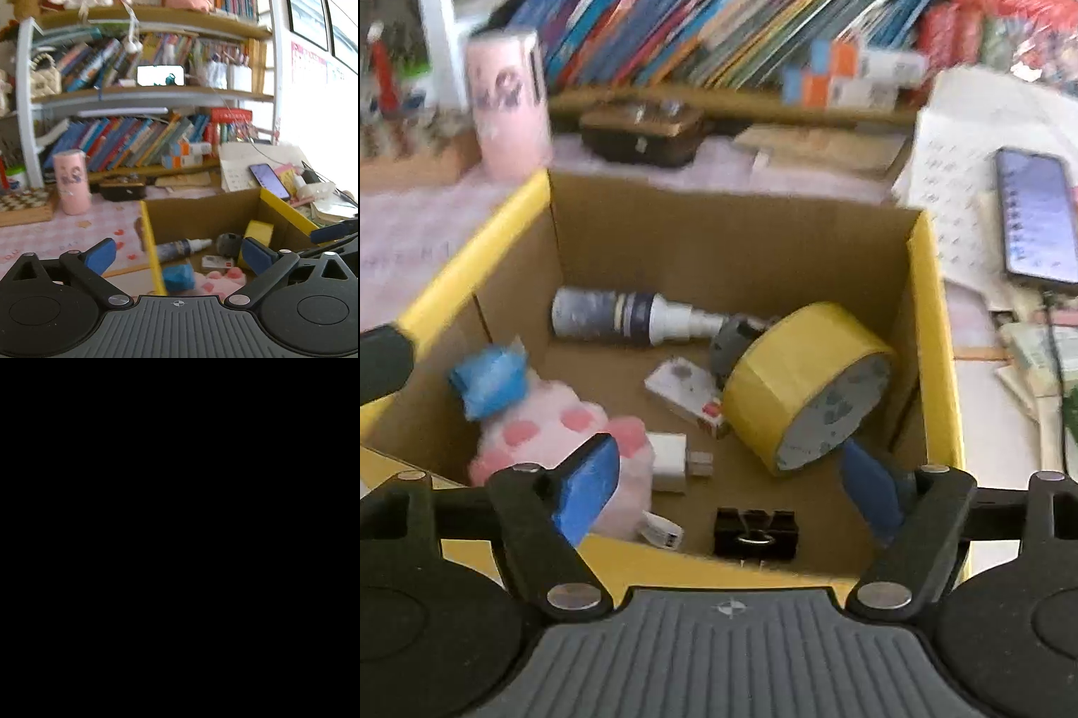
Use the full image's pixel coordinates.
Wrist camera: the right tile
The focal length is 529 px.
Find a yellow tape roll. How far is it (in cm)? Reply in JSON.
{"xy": [804, 384], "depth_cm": 23.6}
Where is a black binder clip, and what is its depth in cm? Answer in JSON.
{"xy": [756, 534], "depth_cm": 24.2}
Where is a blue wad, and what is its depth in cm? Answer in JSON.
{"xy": [489, 377], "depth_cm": 22.6}
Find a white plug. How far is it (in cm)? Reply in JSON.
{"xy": [669, 461], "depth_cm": 26.4}
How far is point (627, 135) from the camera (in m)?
0.538
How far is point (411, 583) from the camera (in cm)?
5.2
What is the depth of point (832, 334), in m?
0.251
